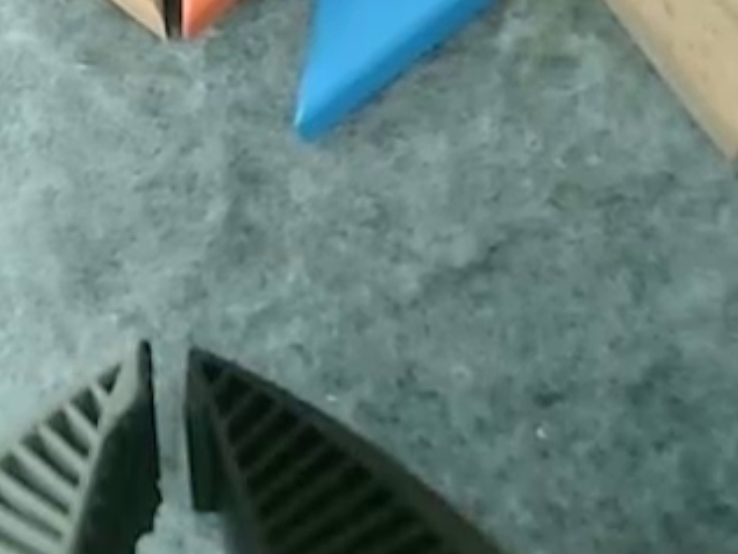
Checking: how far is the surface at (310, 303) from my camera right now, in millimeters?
141 mm
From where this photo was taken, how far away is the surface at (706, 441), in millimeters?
139 mm
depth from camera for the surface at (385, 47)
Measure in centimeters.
14.0 cm
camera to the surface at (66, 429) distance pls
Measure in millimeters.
109 mm
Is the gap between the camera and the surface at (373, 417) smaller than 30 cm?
Yep
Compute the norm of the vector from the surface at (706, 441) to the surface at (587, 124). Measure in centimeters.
4.2 cm
